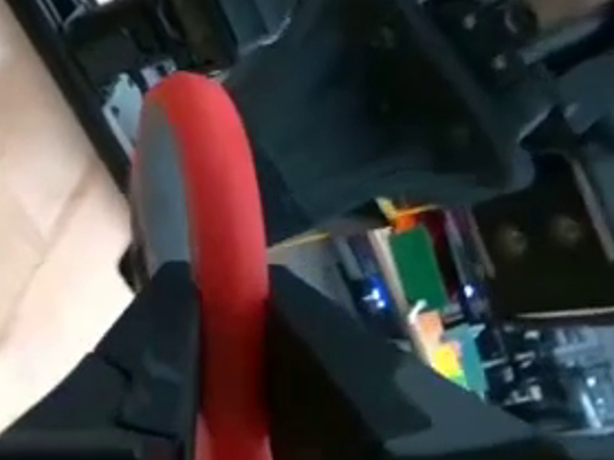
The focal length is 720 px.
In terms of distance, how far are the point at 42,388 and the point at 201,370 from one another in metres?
0.318

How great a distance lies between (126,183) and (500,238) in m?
0.360

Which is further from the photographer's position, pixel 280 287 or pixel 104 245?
pixel 104 245

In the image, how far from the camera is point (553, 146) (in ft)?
0.648

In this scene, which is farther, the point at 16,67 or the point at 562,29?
the point at 16,67

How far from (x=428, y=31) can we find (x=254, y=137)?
0.139 feet

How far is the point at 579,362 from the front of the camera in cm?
447.9

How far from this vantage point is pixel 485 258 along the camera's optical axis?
0.750 feet

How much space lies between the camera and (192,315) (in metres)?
0.085

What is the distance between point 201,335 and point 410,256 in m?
2.554

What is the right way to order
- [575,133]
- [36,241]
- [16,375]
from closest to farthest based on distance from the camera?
[575,133] < [16,375] < [36,241]

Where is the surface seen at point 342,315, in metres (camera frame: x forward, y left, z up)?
(0.087, -0.004, -0.010)

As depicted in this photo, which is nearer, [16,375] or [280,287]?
[280,287]

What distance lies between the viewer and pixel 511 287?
8.86 inches

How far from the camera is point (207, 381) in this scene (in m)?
0.091

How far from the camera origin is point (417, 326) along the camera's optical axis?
259.4cm

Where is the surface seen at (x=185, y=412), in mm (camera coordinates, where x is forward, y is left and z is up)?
(69, 12, -18)

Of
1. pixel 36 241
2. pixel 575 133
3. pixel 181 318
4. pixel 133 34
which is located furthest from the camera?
pixel 133 34

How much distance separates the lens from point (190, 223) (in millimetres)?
94

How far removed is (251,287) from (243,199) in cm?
1.1

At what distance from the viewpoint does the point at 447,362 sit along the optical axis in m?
2.937

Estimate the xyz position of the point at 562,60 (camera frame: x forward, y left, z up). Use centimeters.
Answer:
(16.6, -5.4, 3.7)

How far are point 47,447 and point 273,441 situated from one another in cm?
5.9
